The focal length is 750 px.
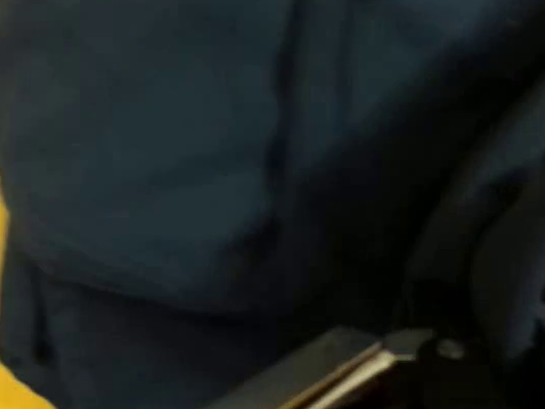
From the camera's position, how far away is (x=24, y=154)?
19.7 cm

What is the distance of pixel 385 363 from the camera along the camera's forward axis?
0.391ft

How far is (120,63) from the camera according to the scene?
191mm

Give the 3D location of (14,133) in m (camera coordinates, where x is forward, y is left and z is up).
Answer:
(0.199, 0.065, 0.018)

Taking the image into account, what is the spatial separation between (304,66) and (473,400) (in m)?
0.101

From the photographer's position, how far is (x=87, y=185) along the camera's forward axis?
0.191 m

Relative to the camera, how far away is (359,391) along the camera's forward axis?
0.113 m

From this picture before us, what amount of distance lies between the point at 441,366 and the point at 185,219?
0.091 m

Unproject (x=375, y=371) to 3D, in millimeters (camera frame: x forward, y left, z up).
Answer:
(117, -16, -26)

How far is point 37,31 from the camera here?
0.644 ft

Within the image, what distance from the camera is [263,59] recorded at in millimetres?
186

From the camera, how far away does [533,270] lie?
0.421 feet

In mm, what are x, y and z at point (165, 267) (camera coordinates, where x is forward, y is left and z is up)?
(188, 26, -16)

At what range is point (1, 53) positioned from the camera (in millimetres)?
201

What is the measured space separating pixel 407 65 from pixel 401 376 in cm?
8.4
